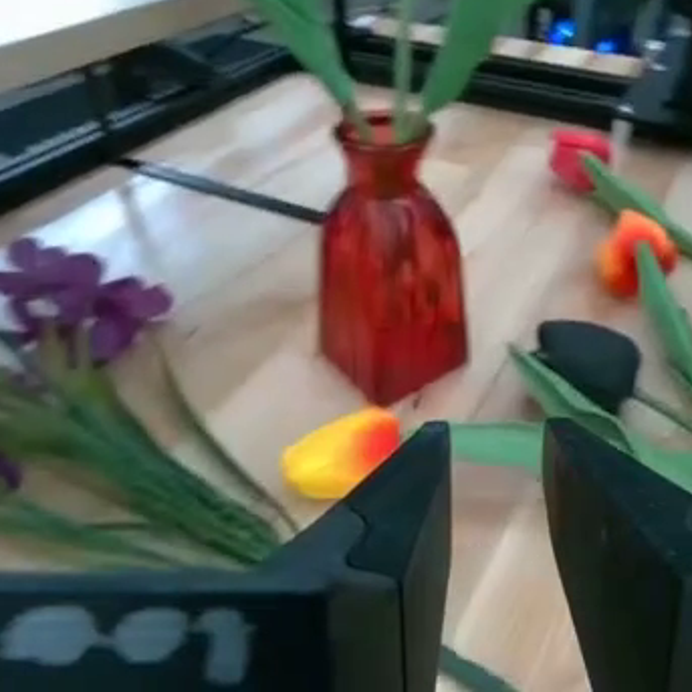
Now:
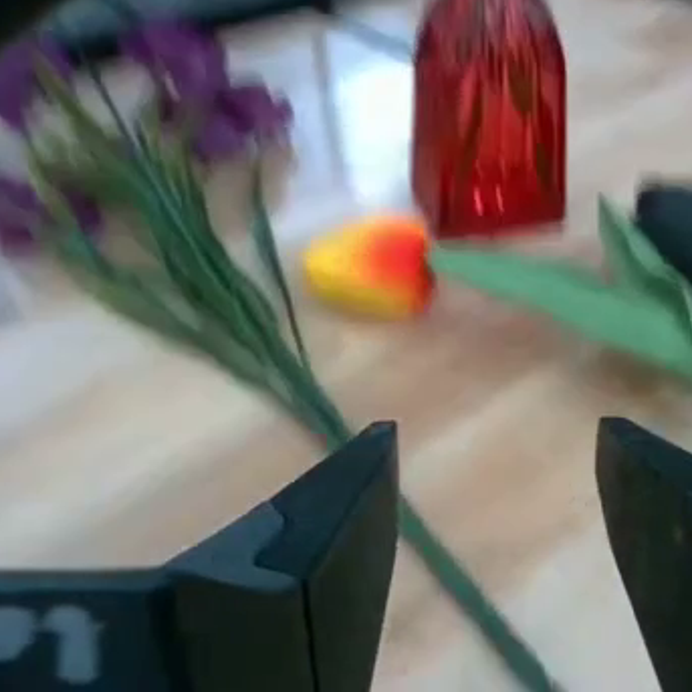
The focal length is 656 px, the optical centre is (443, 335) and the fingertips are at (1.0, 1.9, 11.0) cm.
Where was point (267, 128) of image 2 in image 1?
[155, 320]
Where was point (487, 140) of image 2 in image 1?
[404, 320]
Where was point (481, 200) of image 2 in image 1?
[406, 370]
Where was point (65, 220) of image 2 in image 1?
out of view
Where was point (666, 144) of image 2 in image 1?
[509, 257]
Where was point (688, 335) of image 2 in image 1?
[625, 448]
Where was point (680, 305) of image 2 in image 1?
[613, 427]
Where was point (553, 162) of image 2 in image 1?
[457, 322]
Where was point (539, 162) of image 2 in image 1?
[447, 326]
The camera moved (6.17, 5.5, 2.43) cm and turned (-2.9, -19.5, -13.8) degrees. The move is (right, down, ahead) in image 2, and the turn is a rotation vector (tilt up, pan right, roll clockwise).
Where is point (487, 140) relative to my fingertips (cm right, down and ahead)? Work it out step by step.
Match in image 1: (404, 320)
Lens distortion: small
Without the rotation = (404, 320) rotated by (2.9, 19.5, 13.8) degrees = (639, 304)
Parallax in y = 304 - 140 = 164 px
Pixels from centre = 304 - 335 = -31 px
Depth = (focal length * move down - pixels from centre * move ahead) / parallax = (656 * 5.5 - (-31) * 2.43) / 164 = (3608 - (-75.33)) / 164 = 3683.33 / 164 = 22.5 cm
Right of the camera = (x - centre x) * depth / focal length = (487 - 443) * 22.5 / 656 = 1.5 cm
Down from the camera = (y - centre y) * depth / focal length = (140 - 335) * 22.5 / 656 = -6.7 cm
From the fingertips = (right, down, depth) - fingertips = (1.5, -6.7, 22.5) - (1.0, 1.9, 11.0) = (0.5, -8.6, 11.5) cm
Between the fingers? no
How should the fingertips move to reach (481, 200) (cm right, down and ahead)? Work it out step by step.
Match in image 1: (406, 370)
Lens distortion: small
Without the rotation = (406, 370) rotated by (2.9, 19.5, 13.8) degrees = (629, 355)
Parallax in y = 355 - 200 = 155 px
Pixels from centre = 355 - 335 = 20 px
Depth = (focal length * move down - pixels from centre * move ahead) / parallax = (656 * 5.5 - 20 * 2.43) / 155 = (3608 - 48.6) / 155 = 3559.4 / 155 = 23.0 cm
Right of the camera = (x - centre x) * depth / focal length = (481 - 443) * 23.0 / 656 = 1.3 cm
Down from the camera = (y - centre y) * depth / focal length = (200 - 335) * 23.0 / 656 = -4.7 cm
From the fingertips = (right, down, depth) - fingertips = (1.3, -4.7, 23.0) - (1.0, 1.9, 11.0) = (0.3, -6.6, 12.0) cm
Between the fingers? no
